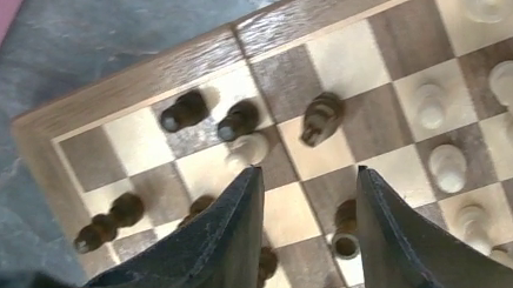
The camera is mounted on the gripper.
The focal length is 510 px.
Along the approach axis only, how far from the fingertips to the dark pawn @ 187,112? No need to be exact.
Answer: 0.07 m
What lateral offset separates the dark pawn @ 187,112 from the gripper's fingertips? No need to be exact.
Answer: 0.06 m left
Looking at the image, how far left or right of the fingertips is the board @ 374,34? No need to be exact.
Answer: 0.03 m right
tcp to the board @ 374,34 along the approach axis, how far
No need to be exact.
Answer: 0.09 m
